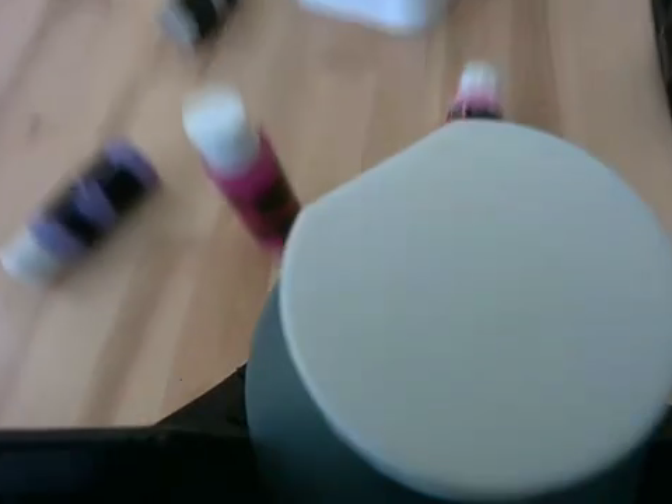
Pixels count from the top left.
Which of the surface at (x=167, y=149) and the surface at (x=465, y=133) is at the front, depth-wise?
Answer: surface at (x=465, y=133)
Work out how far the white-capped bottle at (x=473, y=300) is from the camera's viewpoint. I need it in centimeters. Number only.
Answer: 5.0
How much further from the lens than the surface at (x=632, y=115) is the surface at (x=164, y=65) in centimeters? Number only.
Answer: 8.8
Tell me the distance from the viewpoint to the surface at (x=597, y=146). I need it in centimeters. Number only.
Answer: 26.8
